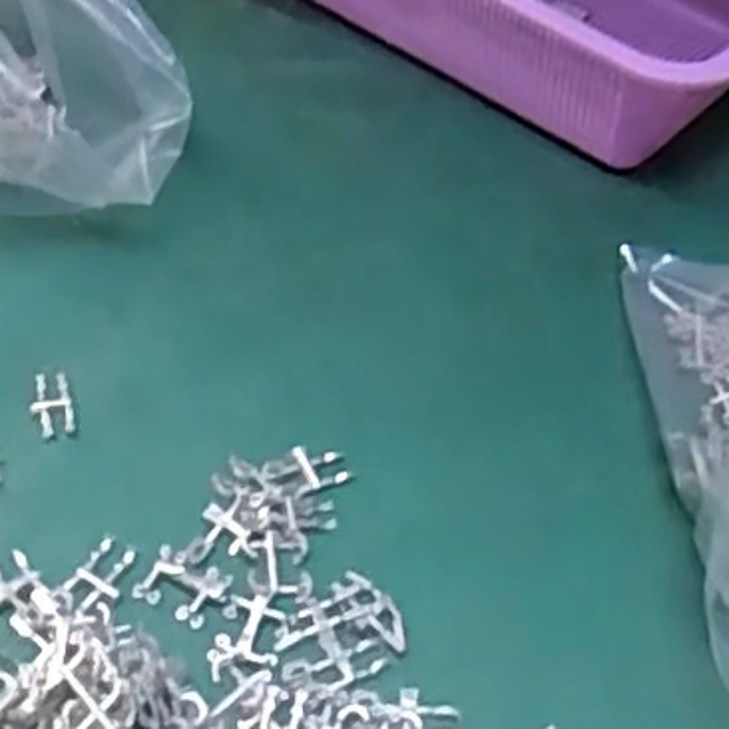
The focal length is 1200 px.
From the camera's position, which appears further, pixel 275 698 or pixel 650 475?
pixel 650 475

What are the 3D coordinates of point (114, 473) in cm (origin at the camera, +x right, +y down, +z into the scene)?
(-8.7, 3.7, 42.1)

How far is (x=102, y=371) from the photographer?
17.76 inches

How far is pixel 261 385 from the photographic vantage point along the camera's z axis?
1.477 ft

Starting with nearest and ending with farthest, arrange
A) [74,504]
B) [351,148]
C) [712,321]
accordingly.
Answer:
1. [74,504]
2. [712,321]
3. [351,148]

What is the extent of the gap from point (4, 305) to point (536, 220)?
0.23 metres

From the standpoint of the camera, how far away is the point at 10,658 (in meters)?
0.37

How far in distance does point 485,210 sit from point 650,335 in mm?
93

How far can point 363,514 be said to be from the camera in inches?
16.55

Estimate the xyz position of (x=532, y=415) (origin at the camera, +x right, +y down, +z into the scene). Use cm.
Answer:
(6.4, 1.9, 45.8)

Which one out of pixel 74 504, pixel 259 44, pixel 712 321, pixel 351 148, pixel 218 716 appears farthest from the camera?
pixel 259 44

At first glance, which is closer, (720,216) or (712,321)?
(712,321)

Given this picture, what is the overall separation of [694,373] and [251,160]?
0.706 ft

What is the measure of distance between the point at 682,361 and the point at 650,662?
13.2cm

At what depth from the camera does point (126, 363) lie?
0.45 metres

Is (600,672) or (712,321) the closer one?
(600,672)

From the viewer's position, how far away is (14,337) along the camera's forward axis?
0.46 metres

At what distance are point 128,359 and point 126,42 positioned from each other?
135 mm

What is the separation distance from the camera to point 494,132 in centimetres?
55.4

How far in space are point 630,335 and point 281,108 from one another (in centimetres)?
19.9

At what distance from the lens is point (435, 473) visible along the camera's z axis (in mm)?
436

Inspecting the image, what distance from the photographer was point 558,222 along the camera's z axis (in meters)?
0.52

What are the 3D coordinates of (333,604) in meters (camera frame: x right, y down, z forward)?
(-0.010, 0.076, 0.390)
